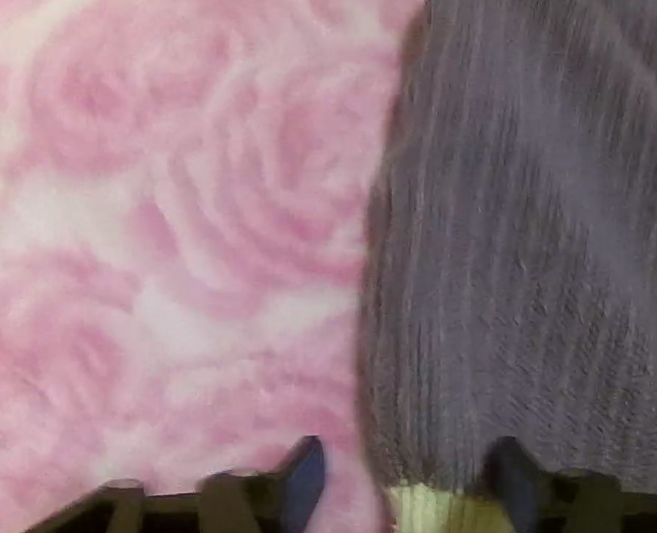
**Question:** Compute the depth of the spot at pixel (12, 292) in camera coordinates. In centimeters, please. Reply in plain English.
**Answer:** The camera is 17.1 centimeters from the spot at pixel (12, 292).

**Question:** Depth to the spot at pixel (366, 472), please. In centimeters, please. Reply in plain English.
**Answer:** The camera is 16.3 centimeters from the spot at pixel (366, 472).

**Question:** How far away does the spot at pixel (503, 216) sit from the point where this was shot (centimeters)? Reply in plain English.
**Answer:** It's roughly 15.9 centimeters from the lens.

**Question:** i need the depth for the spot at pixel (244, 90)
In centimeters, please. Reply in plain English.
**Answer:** Estimated at 21.2 centimeters.

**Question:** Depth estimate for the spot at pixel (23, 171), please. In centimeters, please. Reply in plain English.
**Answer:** It's 18.8 centimeters away.

